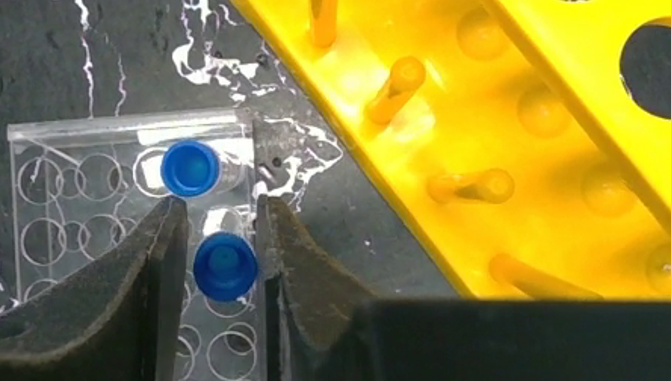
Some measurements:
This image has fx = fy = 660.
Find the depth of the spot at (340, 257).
Roughly 23.3 centimeters.
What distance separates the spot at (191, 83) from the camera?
Depth: 23.1 centimeters.
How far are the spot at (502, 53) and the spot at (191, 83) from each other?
I get 10.7 centimeters.
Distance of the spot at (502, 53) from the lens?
22.0 centimeters, roughly.
